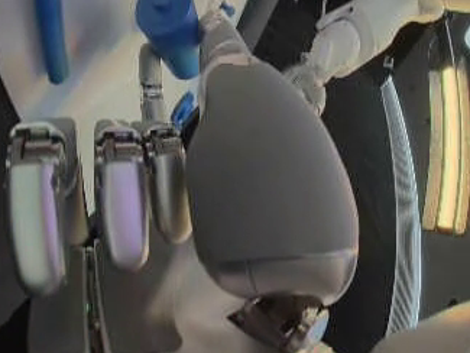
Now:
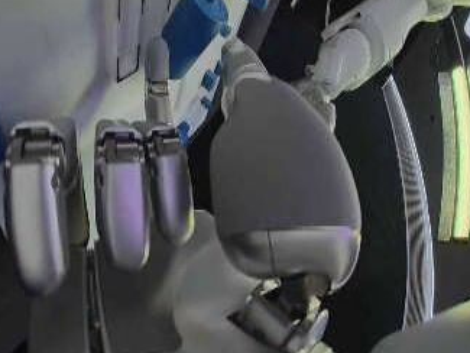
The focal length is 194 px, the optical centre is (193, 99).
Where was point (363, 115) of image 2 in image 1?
[359, 111]
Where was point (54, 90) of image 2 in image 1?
[103, 37]
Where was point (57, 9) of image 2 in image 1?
out of view
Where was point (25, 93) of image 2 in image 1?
[84, 35]
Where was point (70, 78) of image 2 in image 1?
[115, 30]
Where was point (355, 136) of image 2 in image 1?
[349, 131]
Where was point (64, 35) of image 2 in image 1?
out of view
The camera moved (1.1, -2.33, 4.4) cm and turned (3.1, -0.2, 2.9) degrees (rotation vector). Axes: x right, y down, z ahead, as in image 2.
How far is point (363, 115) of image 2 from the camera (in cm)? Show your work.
Same point in image 1: (359, 111)
Lens distortion: too large to triangulate
Depth ~ 142.1 cm
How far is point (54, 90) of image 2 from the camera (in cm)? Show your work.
Same point in image 1: (103, 37)
Lens distortion: too large to triangulate
Depth ~ 9.7 cm
